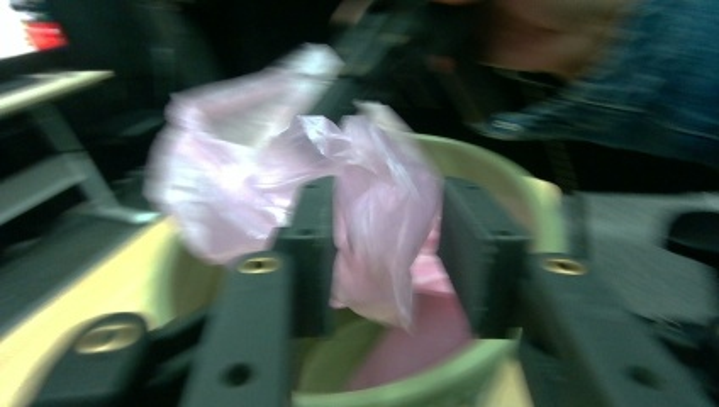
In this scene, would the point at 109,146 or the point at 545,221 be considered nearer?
the point at 545,221

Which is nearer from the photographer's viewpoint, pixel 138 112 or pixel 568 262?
pixel 568 262

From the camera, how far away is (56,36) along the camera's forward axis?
1825 mm

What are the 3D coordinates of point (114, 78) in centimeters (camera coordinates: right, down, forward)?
(-140.5, -71.8, 209.1)

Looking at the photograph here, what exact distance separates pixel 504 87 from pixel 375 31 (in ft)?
0.333

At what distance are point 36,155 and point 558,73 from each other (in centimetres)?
235.4

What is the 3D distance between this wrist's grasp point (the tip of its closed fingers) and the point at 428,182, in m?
0.033

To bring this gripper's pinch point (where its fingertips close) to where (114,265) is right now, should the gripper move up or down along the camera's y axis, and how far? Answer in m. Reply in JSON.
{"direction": "down", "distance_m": 0.084}

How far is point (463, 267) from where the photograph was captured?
91mm

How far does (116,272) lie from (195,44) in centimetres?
116.1

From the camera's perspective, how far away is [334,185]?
0.361 ft

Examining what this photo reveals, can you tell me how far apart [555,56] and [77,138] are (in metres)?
2.412

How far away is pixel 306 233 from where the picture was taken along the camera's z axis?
0.271 ft

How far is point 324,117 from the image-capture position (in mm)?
168

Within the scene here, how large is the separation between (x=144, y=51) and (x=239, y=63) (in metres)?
1.150

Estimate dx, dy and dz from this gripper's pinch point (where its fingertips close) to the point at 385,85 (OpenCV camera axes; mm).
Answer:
(3, -65, 66)

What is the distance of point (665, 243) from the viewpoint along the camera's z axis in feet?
1.454

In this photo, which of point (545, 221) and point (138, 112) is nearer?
point (545, 221)

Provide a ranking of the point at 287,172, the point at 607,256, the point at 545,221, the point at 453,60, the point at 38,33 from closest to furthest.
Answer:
the point at 287,172 < the point at 545,221 < the point at 453,60 < the point at 607,256 < the point at 38,33

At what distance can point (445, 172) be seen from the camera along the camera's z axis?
28.0cm

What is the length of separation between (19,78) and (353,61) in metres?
2.184

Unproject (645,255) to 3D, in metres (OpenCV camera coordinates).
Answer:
(0.928, 0.166, 1.186)

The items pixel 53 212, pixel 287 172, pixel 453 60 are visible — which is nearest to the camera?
pixel 287 172

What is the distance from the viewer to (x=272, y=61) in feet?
4.551

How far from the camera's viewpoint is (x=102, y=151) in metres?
2.074

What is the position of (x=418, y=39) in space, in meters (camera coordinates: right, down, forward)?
(0.027, -0.077, 0.172)

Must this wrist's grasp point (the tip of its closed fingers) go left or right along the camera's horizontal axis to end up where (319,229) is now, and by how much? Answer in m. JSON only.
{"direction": "left", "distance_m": 0.019}
